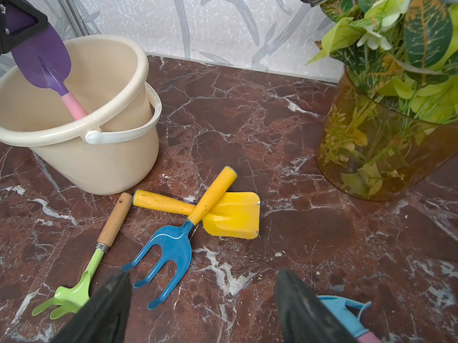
Query: If the picture were gradually cropped from its left side, which of the purple trowel at column 42, row 54 or the blue fork at column 170, row 250 would survive longer?
Result: the blue fork
Query: If this photo were mirrored left-to-right, would the purple trowel at column 42, row 54 then appear to the left of the blue fork at column 170, row 250?
Result: no
